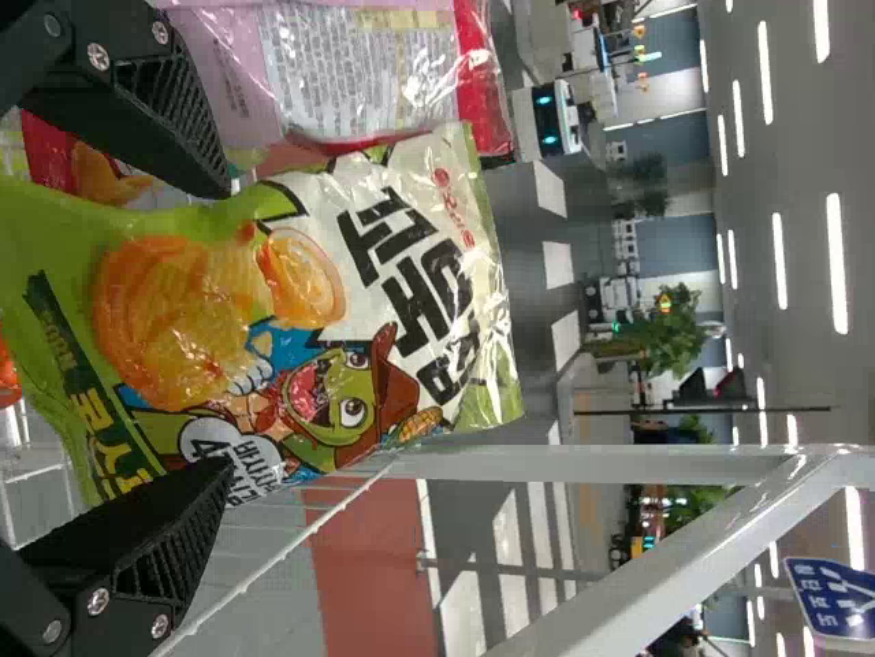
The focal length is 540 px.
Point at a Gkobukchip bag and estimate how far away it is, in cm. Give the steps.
Pixel: (349, 262)
Opposite edges: (240, 193), (273, 489)
Size in pixels = sqrt((273 - 240)^2 + (489 - 193)^2) = 298 px
Real size: about 13.0 cm
Distance from the camera = focal length * real size / size in pixels = 540 * 13.0 / 298 = 23.6 cm
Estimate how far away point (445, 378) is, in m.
0.271
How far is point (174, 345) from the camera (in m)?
0.206
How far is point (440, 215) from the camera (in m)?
0.270
